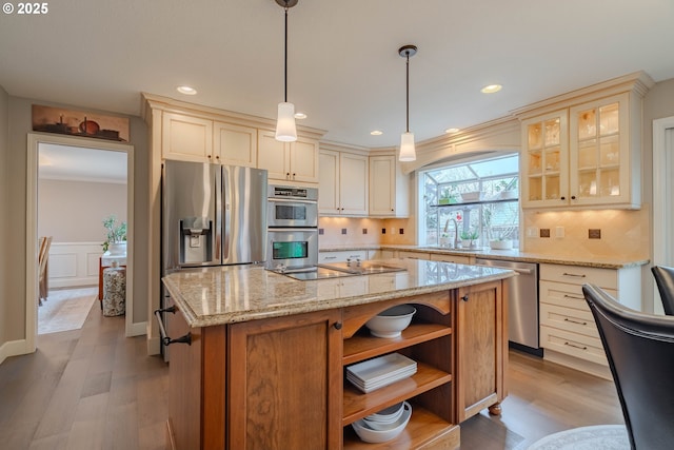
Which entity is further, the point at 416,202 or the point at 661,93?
the point at 416,202

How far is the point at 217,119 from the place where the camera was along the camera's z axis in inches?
129

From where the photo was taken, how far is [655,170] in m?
2.62

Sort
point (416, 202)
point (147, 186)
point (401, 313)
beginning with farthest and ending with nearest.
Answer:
point (416, 202) → point (147, 186) → point (401, 313)

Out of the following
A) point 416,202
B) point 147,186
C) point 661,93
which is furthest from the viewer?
point 416,202

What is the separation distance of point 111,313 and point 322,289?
4.26 metres

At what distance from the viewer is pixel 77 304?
4.89 metres

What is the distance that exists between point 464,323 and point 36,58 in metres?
3.36

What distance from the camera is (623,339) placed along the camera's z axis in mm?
891

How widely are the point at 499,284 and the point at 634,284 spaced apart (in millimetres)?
1580

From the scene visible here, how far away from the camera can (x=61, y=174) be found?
6387mm

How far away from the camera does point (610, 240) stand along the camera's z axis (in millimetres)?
2867

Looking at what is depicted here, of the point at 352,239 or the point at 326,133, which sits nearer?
the point at 326,133

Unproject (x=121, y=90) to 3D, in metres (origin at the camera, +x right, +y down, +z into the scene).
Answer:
(-1.89, -1.18, 2.79)

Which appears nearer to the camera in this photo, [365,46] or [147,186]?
[365,46]

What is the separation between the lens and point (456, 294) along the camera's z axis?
5.53 ft

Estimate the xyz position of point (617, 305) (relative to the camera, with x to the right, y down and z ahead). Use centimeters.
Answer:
(79, 23, 89)

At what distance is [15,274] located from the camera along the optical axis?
300 cm

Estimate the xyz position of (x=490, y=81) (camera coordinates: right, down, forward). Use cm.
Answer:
(126, -118, 262)

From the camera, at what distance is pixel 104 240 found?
6.91 metres

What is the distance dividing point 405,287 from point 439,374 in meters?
0.64

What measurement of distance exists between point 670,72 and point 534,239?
1.70 m

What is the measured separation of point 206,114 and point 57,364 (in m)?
2.61
